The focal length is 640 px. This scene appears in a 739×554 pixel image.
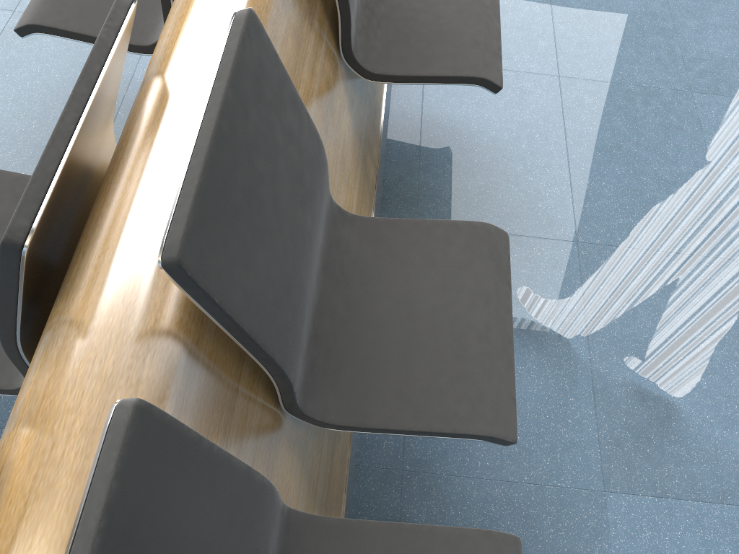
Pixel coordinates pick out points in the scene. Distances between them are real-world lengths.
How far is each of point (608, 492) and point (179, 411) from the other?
44.9 inches

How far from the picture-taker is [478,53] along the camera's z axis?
173 cm

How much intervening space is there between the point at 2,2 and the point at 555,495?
96.3 inches

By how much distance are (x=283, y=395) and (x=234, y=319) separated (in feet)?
0.86

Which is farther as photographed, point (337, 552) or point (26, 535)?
point (337, 552)

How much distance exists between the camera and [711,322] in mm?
1417

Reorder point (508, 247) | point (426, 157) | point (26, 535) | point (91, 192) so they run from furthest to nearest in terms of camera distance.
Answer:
point (426, 157), point (508, 247), point (91, 192), point (26, 535)

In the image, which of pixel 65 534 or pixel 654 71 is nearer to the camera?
pixel 65 534

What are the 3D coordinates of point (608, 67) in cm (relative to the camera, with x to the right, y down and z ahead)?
(89, -78, 237)

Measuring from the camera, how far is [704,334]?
1455mm

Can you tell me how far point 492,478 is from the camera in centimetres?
154

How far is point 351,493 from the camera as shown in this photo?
1.48m

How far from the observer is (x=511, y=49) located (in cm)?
238

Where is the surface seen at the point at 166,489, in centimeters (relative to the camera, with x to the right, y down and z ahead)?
(-22, 23, 69)

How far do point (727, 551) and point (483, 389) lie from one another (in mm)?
803

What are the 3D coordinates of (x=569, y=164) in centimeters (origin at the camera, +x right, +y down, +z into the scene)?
(65, -37, 210)

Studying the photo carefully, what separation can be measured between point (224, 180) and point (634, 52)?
210cm

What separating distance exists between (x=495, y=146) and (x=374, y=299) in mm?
1007

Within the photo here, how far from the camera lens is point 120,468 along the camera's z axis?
63 centimetres

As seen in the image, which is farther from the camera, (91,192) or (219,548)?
(91,192)

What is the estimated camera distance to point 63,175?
850mm

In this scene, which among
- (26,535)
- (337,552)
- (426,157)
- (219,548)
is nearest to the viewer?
(26,535)

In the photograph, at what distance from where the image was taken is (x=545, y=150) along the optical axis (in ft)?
6.97
